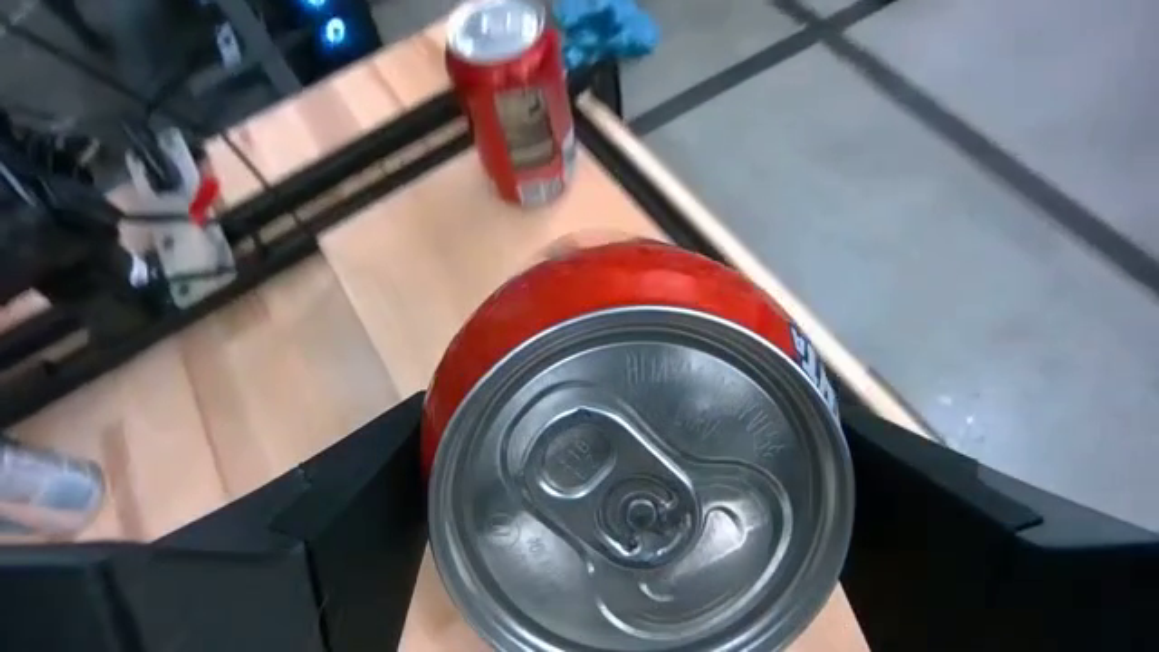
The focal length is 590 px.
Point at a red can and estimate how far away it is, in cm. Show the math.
Pixel: (504, 46)
Opposite edges: (464, 108), (565, 94)
Size in the image = sqrt((565 - 464)^2 + (108 - 94)^2) = 102 px
Physical size: about 5.7 cm
Distance = focal length * physical size / size in the image = 590 * 5.7 / 102 = 33.0 cm
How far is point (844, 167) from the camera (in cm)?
145.8
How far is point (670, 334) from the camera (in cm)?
7.3
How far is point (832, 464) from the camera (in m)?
0.074
